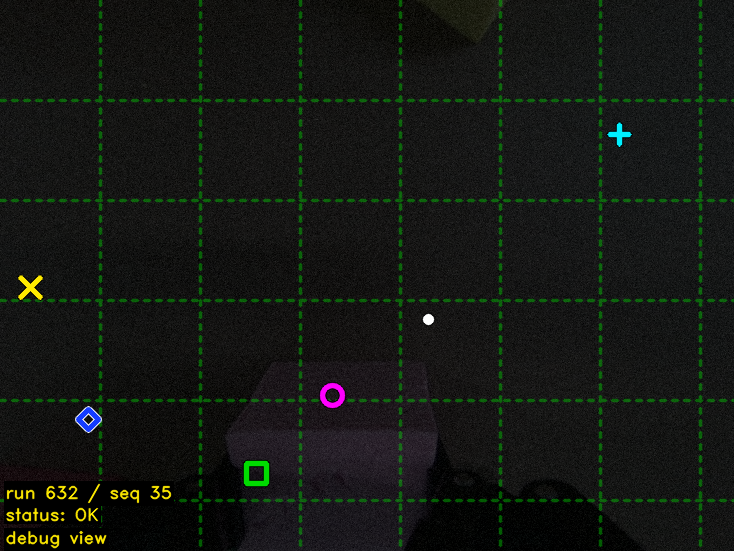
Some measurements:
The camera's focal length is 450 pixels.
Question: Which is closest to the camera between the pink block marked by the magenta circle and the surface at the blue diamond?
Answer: the pink block marked by the magenta circle

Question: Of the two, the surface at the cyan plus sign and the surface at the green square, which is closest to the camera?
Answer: the surface at the green square

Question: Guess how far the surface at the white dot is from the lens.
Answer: around 171 mm

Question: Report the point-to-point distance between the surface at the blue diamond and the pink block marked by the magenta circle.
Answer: around 121 mm

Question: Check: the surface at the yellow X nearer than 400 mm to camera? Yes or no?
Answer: yes

